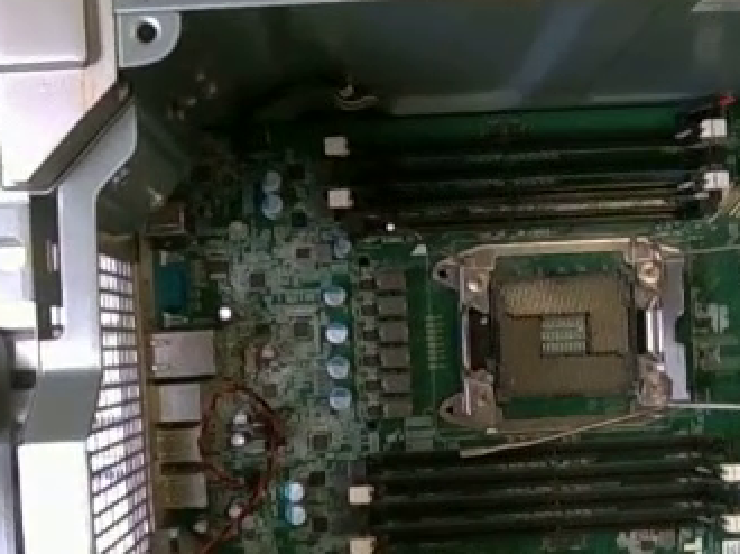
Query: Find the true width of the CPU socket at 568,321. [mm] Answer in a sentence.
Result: Edge to edge, the CPU socket at 568,321 spans 84 mm.
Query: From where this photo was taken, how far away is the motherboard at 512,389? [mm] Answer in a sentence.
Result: The distance between the lens and the motherboard at 512,389 is 354 mm.
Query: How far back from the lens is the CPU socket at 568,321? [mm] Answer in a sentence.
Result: Relative to the camera, the CPU socket at 568,321 sits at a depth of 355 mm.
